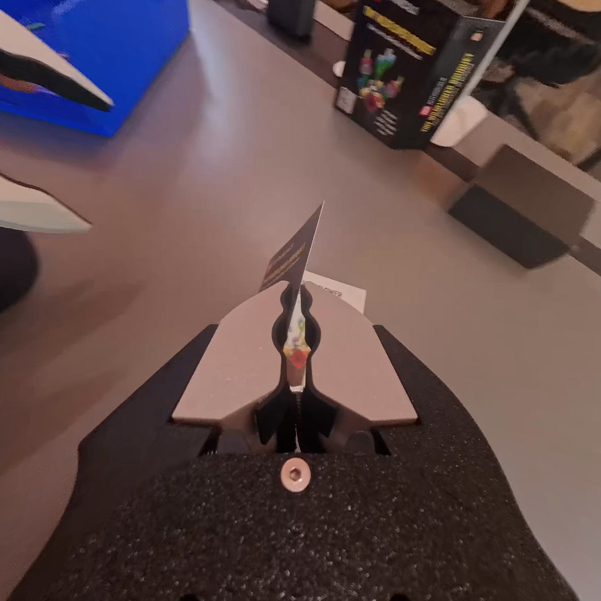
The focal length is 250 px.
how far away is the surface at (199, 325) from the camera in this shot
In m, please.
0.220
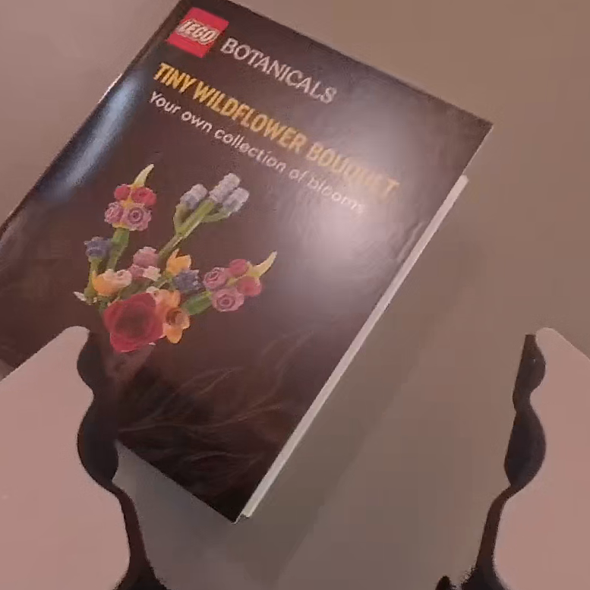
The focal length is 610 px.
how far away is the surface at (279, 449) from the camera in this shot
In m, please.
0.141
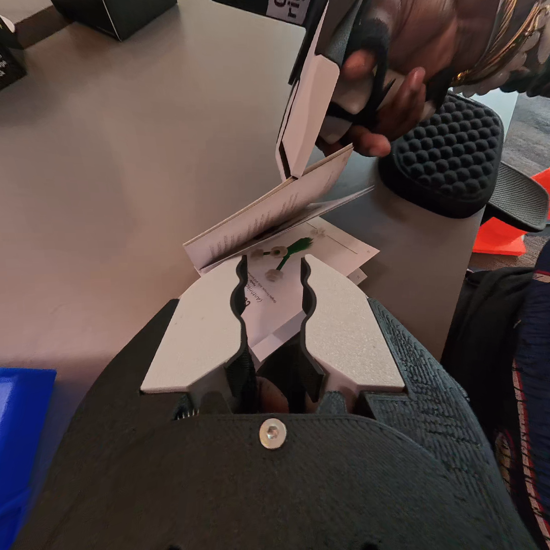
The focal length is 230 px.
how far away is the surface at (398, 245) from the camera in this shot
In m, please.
0.233
